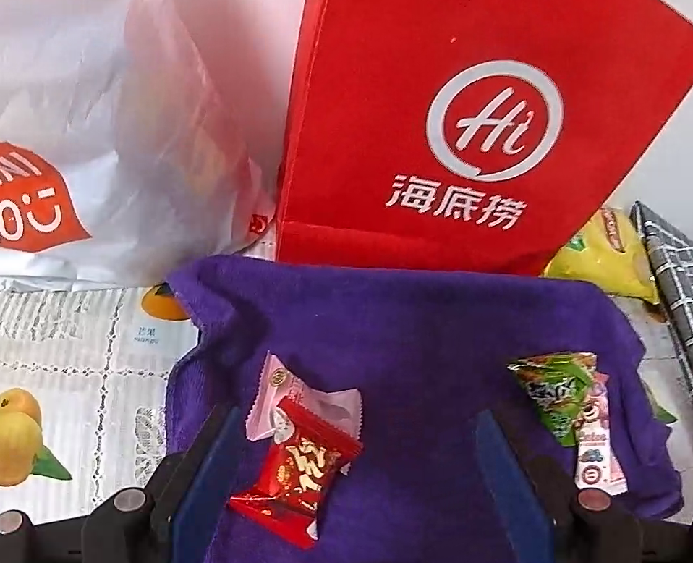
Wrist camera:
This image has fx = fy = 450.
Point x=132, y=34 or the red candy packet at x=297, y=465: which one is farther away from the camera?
red candy packet at x=297, y=465
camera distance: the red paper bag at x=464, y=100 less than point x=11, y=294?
yep
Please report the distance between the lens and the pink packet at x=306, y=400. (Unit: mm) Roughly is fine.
243
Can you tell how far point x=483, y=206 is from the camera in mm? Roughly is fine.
290
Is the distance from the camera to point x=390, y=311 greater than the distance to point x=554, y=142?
yep
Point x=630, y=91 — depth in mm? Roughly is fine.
210
